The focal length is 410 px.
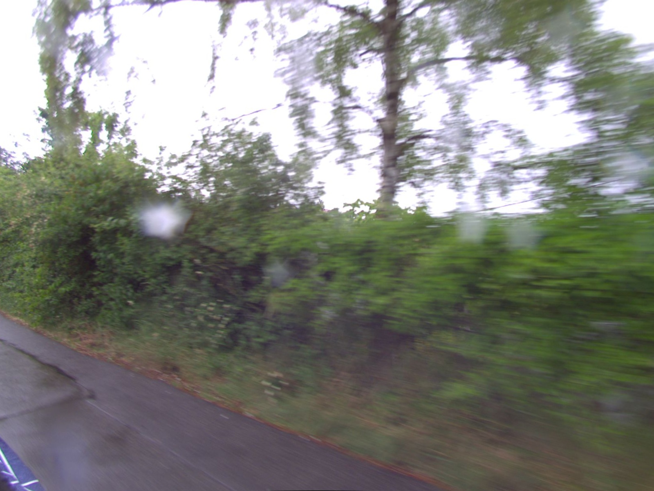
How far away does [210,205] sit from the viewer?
5.80m

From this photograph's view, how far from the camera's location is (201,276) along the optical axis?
5.41 metres

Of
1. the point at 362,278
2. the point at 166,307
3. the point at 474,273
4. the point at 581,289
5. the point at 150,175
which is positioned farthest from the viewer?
the point at 166,307

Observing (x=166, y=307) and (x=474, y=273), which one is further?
(x=166, y=307)

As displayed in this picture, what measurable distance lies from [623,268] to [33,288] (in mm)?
10547

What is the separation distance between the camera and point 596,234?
8.03ft

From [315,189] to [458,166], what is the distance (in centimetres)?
247

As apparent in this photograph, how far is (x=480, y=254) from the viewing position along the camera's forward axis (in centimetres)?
280

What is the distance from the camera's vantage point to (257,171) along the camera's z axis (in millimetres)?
5138

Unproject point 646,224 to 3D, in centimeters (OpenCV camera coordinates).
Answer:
(184, -12, 238)

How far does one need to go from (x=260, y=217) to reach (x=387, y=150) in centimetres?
158

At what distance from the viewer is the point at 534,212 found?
2897mm

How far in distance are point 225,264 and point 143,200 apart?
2792mm

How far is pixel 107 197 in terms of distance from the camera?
631cm

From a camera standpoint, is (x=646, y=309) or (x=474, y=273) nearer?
(x=646, y=309)

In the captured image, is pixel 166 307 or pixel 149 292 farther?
pixel 166 307

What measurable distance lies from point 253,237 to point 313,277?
1073 millimetres

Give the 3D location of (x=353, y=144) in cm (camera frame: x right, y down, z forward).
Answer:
(24, -87, 362)

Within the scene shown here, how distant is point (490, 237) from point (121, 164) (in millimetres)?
6715

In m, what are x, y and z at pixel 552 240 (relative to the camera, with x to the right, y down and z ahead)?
(1.35, -0.03, 2.46)

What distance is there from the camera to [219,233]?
523cm

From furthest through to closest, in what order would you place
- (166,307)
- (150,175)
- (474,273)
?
(166,307) > (150,175) > (474,273)

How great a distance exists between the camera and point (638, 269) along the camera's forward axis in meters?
2.25
